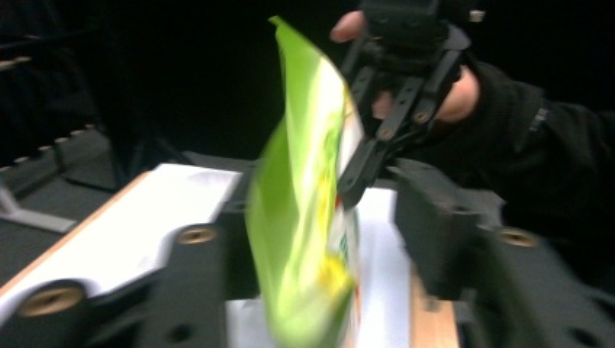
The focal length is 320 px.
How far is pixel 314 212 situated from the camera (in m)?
0.071

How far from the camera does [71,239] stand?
0.472m

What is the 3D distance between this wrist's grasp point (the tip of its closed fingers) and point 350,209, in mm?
66

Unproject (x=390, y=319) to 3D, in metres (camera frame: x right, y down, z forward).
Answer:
(0.096, 0.165, 0.353)

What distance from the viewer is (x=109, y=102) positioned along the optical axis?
139.0cm

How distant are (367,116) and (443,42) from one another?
0.064m

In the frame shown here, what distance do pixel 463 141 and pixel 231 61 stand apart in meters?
1.192

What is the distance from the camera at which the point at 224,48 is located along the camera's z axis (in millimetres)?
1259

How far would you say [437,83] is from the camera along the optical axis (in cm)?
18.3

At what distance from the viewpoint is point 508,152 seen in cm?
28.3

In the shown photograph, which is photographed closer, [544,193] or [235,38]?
[544,193]

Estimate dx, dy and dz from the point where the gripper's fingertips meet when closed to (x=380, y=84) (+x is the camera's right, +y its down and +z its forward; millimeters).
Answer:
(39, -66, 97)

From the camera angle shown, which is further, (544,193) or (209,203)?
(209,203)

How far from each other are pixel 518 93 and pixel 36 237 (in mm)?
1802

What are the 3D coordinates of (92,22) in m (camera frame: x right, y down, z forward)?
(-0.819, -0.579, 1.191)

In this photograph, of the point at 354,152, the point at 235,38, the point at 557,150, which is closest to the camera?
the point at 354,152

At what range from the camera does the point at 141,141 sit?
4.588 feet

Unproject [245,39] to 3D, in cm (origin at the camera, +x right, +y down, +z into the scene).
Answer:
(-23.5, -52.2, 122.2)

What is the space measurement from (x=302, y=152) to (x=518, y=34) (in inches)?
48.89

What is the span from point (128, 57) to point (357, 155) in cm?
136.2

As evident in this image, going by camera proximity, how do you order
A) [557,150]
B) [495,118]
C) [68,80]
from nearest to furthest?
[495,118] → [557,150] → [68,80]

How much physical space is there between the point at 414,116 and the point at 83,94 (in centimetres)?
191.1

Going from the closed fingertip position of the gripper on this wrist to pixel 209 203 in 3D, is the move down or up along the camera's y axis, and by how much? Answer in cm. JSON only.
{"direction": "down", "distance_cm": 3.9}

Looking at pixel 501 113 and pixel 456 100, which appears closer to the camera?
pixel 456 100

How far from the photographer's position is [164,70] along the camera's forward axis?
1.358m

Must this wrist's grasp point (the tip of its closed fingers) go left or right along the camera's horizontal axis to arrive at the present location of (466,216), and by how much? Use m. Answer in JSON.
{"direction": "right", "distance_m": 0.027}

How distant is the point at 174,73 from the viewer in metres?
1.354
